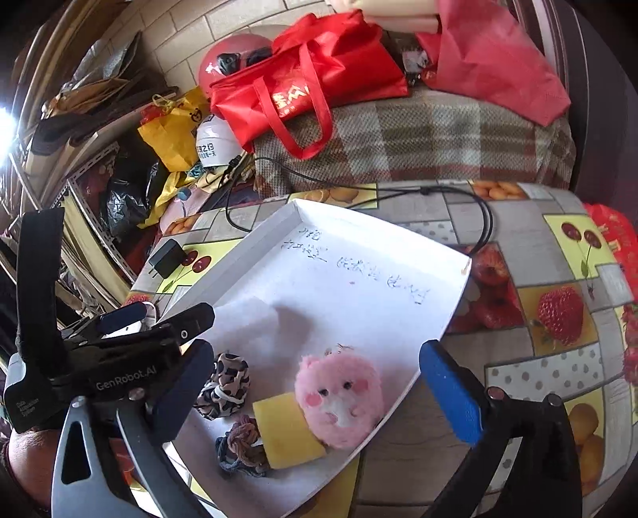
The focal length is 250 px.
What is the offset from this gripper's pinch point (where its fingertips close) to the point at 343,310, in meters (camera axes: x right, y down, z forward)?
(0.025, 0.005, 0.116)

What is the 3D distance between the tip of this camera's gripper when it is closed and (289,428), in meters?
0.088

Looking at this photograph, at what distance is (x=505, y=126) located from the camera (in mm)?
286

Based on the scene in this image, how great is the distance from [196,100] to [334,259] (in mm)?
734

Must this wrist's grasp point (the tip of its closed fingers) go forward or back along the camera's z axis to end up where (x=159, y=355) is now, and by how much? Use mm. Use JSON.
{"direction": "back", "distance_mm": 25}

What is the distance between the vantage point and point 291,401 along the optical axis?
0.170m

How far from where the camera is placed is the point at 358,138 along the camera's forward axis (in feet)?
1.414

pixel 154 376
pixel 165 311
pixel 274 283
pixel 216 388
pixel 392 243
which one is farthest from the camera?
pixel 165 311

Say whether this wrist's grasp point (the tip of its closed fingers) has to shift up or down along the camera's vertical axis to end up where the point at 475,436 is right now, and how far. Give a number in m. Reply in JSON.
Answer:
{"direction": "down", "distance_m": 0.018}

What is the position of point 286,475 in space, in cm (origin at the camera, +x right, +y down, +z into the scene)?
(-2.5, 17.1, 15.0)

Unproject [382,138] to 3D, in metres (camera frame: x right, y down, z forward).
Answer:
(0.127, -0.253, 0.417)

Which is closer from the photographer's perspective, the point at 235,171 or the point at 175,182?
the point at 235,171

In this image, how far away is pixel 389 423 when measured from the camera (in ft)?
0.545

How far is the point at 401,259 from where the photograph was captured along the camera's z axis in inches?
10.28

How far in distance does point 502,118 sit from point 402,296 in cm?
38.7

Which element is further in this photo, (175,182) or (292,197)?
(175,182)

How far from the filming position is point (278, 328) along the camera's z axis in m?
0.250

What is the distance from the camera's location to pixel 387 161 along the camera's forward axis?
449 millimetres

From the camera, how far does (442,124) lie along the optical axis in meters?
0.356

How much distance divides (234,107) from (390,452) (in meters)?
0.600

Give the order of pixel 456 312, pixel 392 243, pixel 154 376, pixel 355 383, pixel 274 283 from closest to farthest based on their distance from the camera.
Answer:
pixel 154 376 < pixel 355 383 < pixel 456 312 < pixel 392 243 < pixel 274 283

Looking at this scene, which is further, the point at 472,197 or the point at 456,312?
the point at 472,197

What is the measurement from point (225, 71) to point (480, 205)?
0.619 meters

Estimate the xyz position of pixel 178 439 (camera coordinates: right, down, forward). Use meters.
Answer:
(-0.128, 0.158, 0.160)

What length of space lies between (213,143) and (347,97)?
0.396 meters

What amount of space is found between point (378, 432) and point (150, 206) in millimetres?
901

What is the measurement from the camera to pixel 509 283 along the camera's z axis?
0.208m
